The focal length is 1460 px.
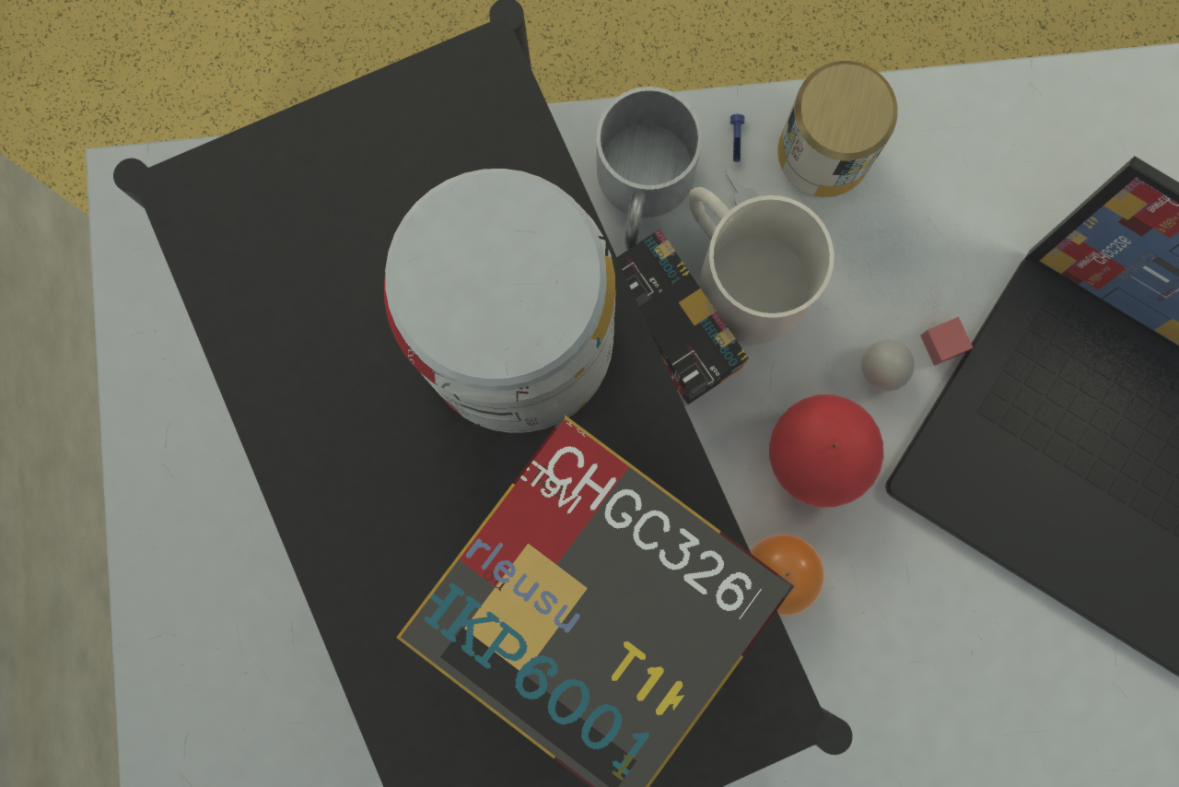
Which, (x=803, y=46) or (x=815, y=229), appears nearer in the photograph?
(x=815, y=229)

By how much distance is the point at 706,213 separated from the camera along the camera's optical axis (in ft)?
3.644

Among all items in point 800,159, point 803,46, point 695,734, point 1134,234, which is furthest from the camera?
point 803,46

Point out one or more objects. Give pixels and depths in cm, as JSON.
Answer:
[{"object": "box", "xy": [681, 318], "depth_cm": 107.5}, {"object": "mug", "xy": [647, 154], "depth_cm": 114.9}]

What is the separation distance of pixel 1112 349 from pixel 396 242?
805 mm

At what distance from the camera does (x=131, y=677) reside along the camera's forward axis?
110.6 centimetres

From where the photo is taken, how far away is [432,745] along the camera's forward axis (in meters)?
0.560

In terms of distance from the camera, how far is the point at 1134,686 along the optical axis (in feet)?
3.604

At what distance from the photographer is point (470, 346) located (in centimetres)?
45.4

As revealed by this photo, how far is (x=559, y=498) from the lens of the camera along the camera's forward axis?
0.371 metres

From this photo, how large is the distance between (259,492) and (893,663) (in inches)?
19.75

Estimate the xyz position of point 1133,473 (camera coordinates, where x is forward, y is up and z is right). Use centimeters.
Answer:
(110.6, -6.0, 41.3)

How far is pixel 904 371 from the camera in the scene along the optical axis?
1.094 meters

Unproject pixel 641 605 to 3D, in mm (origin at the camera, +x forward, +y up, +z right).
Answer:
(367, -53, 13)

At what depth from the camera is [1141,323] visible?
111.2 centimetres

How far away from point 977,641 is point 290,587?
524 mm

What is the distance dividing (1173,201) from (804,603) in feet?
1.227

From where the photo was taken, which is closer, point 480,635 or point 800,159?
point 480,635
